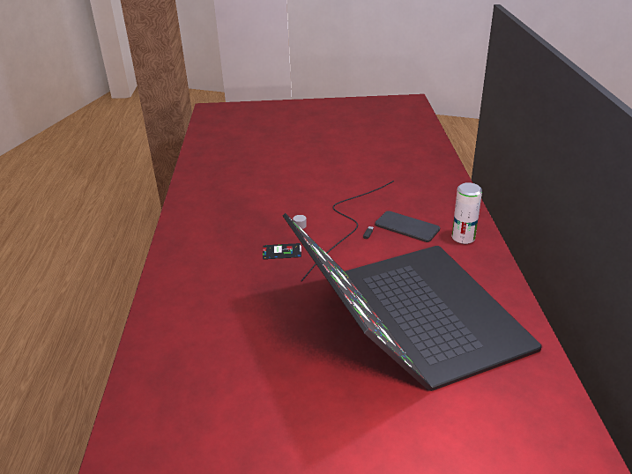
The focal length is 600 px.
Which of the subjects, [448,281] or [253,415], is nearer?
[253,415]

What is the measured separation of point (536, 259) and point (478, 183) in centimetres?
58.9

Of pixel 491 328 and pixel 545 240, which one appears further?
pixel 545 240

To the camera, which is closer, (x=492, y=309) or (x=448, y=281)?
(x=492, y=309)

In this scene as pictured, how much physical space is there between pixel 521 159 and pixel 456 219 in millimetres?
594

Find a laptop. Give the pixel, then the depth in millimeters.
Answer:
(426, 314), 1155 millimeters

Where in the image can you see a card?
(281, 251)

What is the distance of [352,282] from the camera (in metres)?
1.219

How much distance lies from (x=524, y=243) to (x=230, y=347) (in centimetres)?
107.8

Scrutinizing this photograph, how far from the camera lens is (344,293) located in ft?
3.115

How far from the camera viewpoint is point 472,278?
124.1cm

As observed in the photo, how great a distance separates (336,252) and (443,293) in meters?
0.268

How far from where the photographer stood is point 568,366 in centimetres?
105.1

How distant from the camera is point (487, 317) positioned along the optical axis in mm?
1144

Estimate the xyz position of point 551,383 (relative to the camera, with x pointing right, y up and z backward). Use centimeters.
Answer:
(39.8, -24.8, -102.2)

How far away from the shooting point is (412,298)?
3.925 ft

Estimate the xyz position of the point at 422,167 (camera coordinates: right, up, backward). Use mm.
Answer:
(296, 192, -1672)

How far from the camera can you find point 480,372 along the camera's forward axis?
3.415 feet

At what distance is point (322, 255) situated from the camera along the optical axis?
1108 mm

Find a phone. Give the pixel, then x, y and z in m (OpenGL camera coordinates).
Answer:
(407, 225), at (0.216, 0.026, -1.417)
